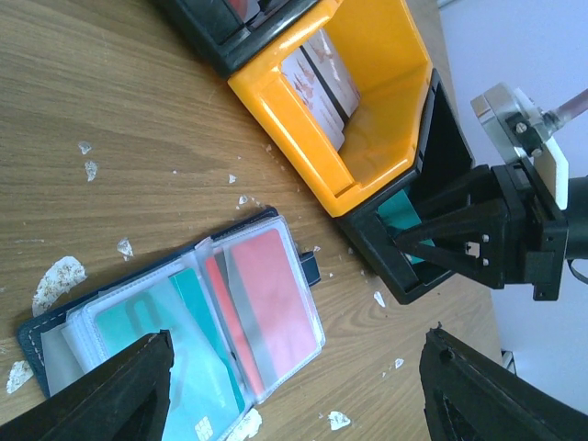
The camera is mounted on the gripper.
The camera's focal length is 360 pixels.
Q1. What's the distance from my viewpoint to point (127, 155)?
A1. 18 cm.

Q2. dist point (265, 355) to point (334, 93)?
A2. 22 cm.

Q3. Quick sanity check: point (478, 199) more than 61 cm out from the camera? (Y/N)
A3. N.

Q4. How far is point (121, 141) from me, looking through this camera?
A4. 18 cm.

